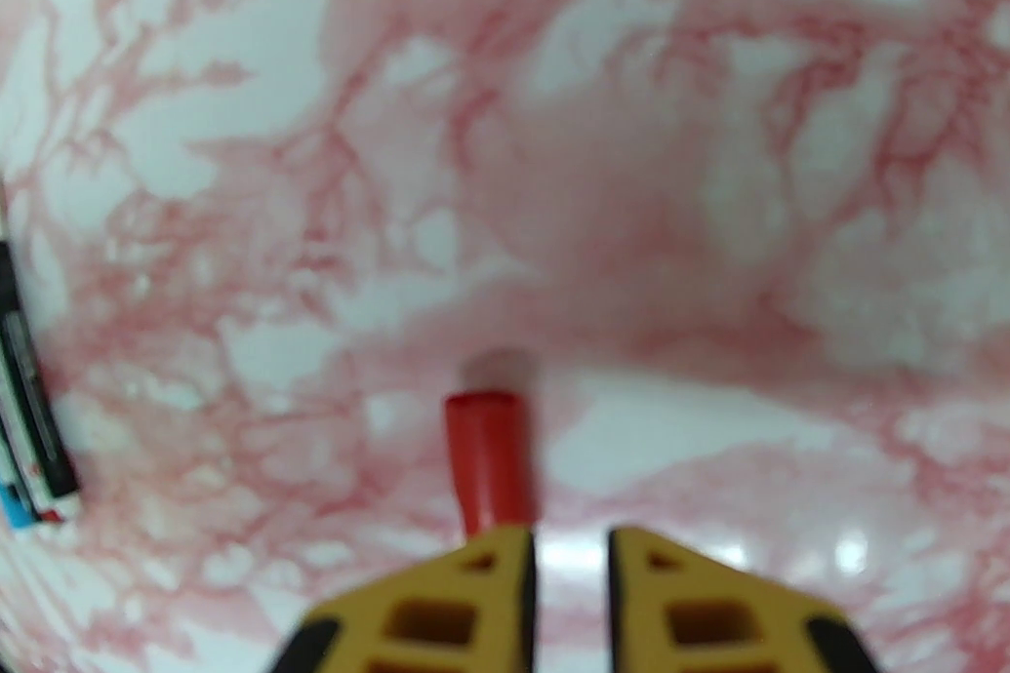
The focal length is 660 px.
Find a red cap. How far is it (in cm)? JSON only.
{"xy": [486, 425], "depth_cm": 13.4}
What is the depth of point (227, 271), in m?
0.160
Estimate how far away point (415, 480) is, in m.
0.152
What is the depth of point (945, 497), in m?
0.129
